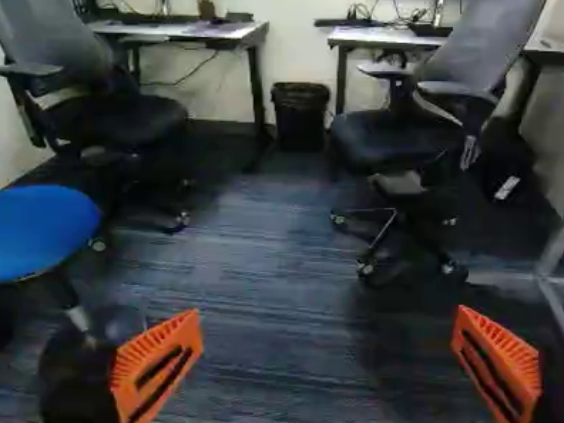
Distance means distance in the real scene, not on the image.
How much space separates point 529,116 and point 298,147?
1495mm

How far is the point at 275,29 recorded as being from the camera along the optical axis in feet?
7.404

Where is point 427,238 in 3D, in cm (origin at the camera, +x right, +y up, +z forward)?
(68.6, -12.7, 152.2)

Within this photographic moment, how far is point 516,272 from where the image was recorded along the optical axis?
1.363m

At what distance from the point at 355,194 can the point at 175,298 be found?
3.616 ft

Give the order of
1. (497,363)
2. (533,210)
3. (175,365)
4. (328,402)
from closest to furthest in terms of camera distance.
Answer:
(497,363)
(175,365)
(328,402)
(533,210)

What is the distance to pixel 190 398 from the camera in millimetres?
1030

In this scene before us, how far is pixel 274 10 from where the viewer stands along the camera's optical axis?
2.198 m

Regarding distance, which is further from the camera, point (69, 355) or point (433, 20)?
point (433, 20)

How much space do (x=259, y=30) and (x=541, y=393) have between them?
2.295m

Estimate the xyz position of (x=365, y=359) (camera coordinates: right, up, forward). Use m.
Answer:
(0.279, -0.499, 1.080)

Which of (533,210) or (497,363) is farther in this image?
(533,210)

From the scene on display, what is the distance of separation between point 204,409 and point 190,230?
90.9 centimetres

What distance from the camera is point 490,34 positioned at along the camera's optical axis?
3.510ft

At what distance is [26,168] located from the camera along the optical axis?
2.146 meters

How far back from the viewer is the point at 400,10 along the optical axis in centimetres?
201.2

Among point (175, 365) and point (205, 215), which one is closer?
point (175, 365)

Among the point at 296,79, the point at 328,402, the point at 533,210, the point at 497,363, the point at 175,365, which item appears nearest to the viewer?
the point at 497,363

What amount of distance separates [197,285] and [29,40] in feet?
3.672

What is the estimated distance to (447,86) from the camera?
935mm

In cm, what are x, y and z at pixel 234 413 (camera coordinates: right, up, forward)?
(-14.1, -59.9, 97.8)

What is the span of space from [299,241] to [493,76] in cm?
100.3

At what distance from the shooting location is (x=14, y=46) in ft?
4.578
